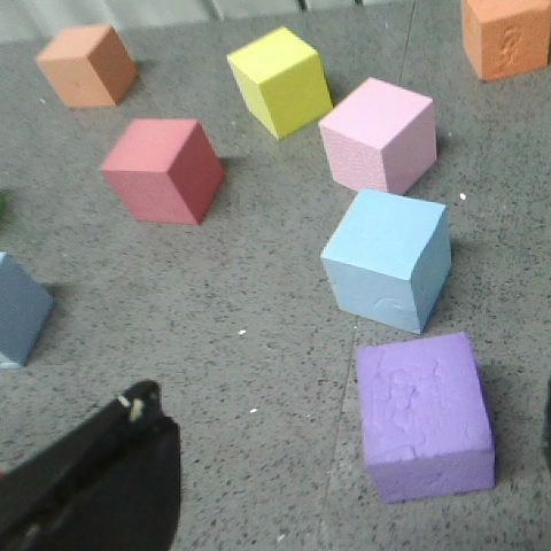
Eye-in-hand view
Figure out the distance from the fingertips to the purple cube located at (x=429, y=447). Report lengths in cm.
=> The gap is 15.2 centimetres.
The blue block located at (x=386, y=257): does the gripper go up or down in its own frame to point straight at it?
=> You'd move down.
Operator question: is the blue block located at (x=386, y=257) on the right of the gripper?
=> Yep.
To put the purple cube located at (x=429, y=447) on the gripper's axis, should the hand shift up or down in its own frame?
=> It's down in the gripper's frame.
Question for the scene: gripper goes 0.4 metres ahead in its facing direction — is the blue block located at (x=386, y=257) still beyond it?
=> Nope.
